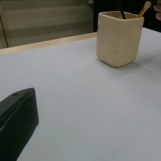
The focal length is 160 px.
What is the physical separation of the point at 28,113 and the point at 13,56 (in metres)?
0.366

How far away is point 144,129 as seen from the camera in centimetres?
21.9

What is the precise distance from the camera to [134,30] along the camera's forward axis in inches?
13.15

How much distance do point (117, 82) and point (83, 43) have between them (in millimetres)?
224

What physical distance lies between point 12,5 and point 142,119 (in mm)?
1437

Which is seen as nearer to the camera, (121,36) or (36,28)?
(121,36)

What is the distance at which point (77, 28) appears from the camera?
1.796m

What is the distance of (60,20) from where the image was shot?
5.385 ft

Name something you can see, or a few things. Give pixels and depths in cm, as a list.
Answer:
- cup [117,38]: 33.4 cm
- wooden stick [144,8]: 31.9 cm

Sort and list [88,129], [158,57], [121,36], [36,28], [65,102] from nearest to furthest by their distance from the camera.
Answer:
1. [88,129]
2. [65,102]
3. [121,36]
4. [158,57]
5. [36,28]

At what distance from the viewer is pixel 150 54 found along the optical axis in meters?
0.446

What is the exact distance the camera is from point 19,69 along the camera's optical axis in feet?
1.180

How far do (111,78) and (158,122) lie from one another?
0.435 ft

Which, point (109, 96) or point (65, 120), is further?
point (109, 96)

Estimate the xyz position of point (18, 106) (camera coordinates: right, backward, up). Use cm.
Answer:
(-2.8, -7.6, -1.2)

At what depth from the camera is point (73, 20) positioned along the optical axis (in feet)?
5.662

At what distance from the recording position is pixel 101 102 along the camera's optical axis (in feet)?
0.886

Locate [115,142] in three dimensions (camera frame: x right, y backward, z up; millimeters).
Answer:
(45, -203, -79)
